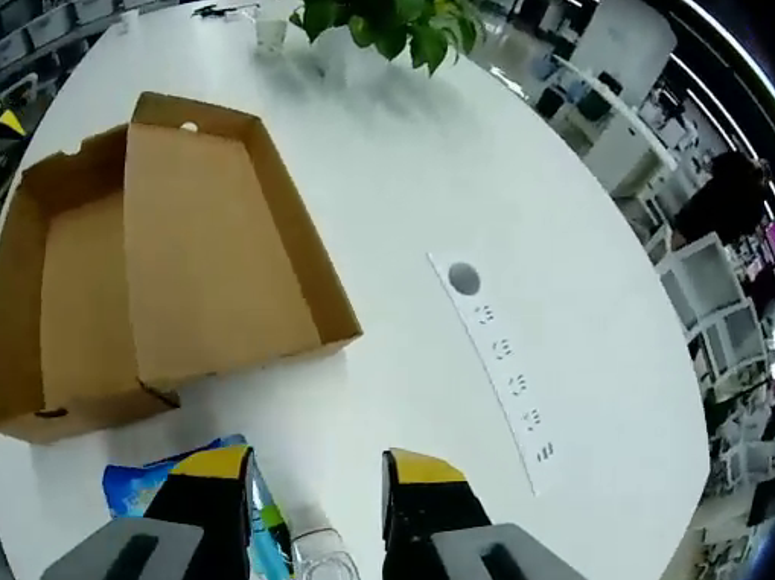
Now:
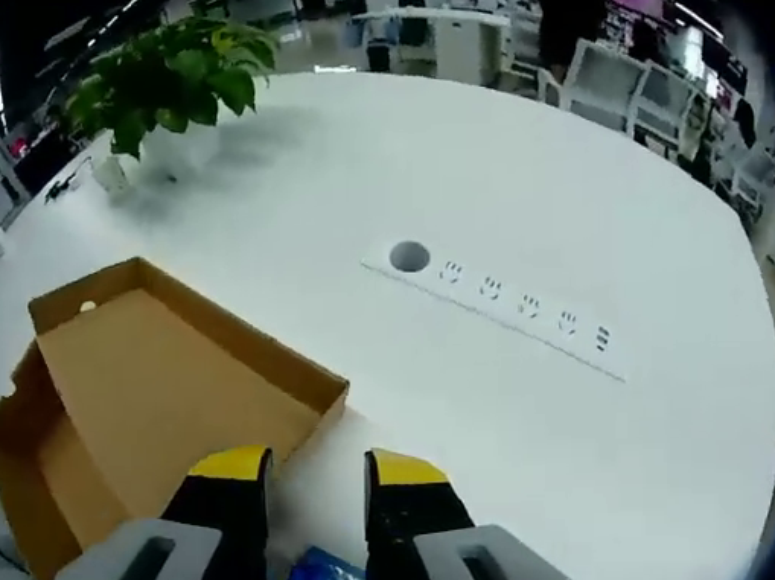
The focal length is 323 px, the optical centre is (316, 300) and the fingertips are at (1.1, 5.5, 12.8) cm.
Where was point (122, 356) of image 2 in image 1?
[197, 187]
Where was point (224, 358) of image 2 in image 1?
[278, 247]
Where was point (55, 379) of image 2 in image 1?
[129, 168]
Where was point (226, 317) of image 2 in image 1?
[304, 219]
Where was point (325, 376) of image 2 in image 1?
[349, 318]
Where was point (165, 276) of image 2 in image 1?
[273, 149]
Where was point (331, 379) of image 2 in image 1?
[352, 323]
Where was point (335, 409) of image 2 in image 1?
[336, 345]
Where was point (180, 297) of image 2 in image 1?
[273, 175]
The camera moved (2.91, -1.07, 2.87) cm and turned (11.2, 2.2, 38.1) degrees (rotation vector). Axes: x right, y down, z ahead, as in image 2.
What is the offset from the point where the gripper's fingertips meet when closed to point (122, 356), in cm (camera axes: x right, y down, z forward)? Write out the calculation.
Same point in image 1: (197, 187)
Lens distortion: too large to triangulate
Estimated depth ≈ 25.2 cm
Right of the camera ≈ -17.6 cm
Down from the camera ≈ 5.2 cm
Offset = (right, down, depth) - fingertips = (-17.6, 5.2, 25.2) - (1.1, 5.5, 12.8) = (-18.7, -0.3, 12.4) cm
Would closing now pinch that exact spot? no
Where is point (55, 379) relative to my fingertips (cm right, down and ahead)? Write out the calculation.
Same point in image 1: (129, 168)
Lens distortion: too large to triangulate
Estimated depth ≈ 20.9 cm
Right of the camera ≈ -23.0 cm
Down from the camera ≈ 7.0 cm
Offset = (right, down, depth) - fingertips = (-23.0, 7.0, 20.9) - (1.1, 5.5, 12.8) = (-24.1, 1.5, 8.1) cm
Would closing now pinch that exact spot? no
